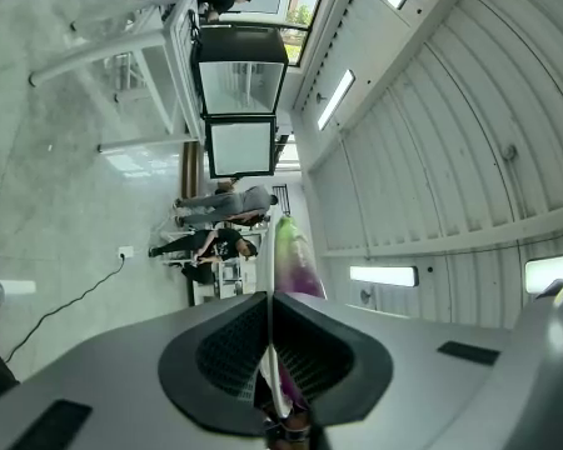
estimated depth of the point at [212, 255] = 8 feet.
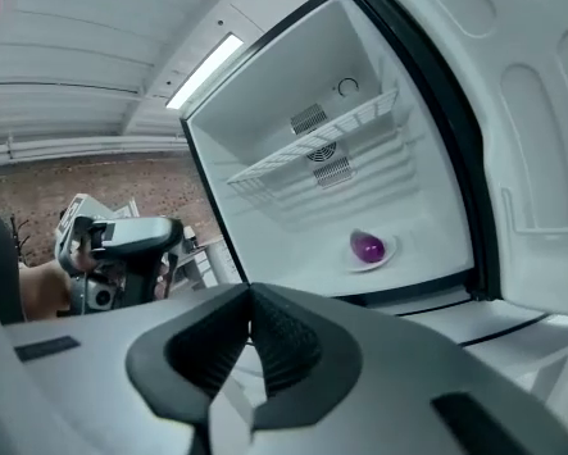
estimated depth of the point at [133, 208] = 5 feet.
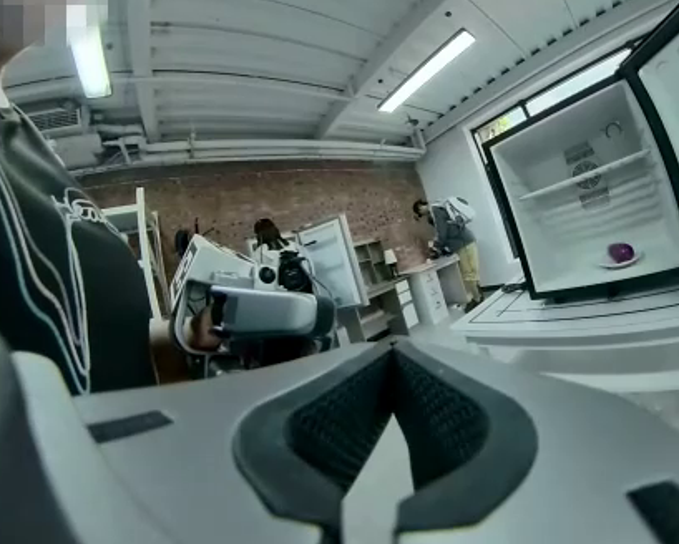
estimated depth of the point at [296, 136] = 10 feet.
